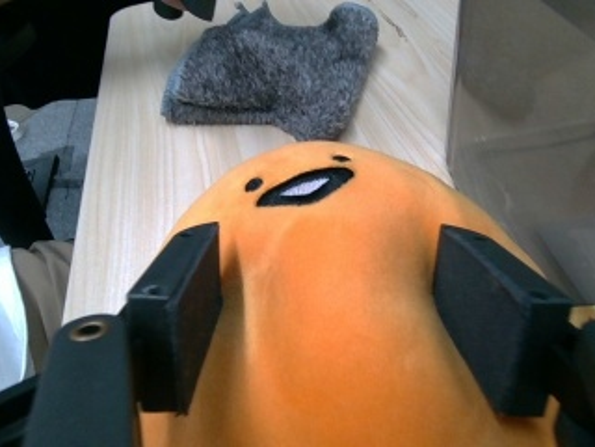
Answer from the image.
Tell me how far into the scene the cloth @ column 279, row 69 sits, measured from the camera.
25.9 cm

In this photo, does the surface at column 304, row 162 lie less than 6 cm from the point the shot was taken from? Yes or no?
no

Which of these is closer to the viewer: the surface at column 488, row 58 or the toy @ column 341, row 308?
the toy @ column 341, row 308

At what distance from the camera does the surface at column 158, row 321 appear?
6.7 cm

